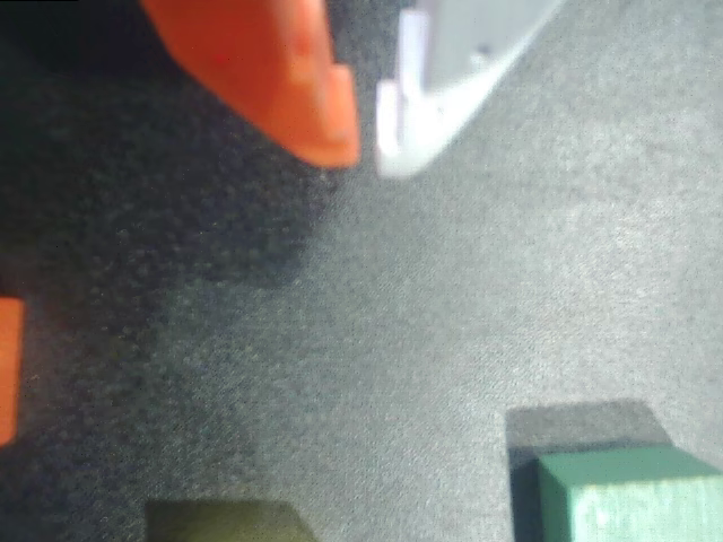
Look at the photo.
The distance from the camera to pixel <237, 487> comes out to 154 mm.
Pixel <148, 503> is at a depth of 153 mm.
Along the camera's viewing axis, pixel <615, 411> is 159 mm out.
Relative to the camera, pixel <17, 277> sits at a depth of 147 mm.
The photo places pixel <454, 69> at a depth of 150 mm.
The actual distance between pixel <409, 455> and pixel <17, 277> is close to 89 mm.
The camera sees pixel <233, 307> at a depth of 151 mm.
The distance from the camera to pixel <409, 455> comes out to 154 mm.
